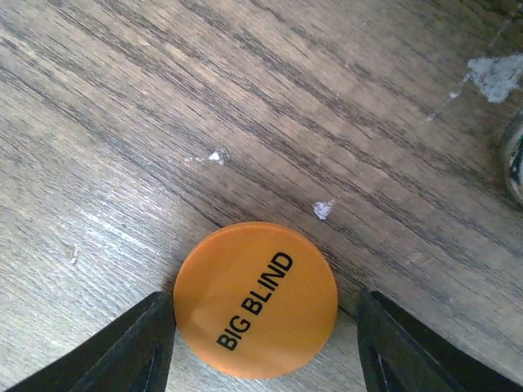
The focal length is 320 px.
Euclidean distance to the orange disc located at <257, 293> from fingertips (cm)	1
